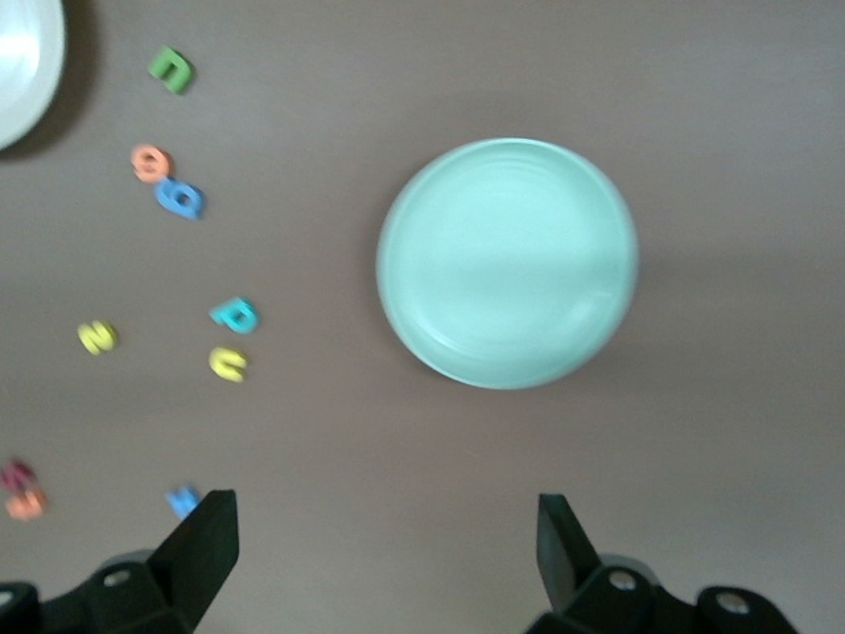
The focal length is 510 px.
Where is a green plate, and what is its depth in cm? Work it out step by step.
Location: (508, 260)
Edge pixels: (376, 263), (638, 263)
Size in pixels = 638 - 376 = 262 px
True size: about 20.5 cm
Distance from the camera = focal length * true size / size in pixels = 510 * 20.5 / 262 = 39.9 cm
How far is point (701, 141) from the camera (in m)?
0.401
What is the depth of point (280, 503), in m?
0.483
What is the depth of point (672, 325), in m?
0.444
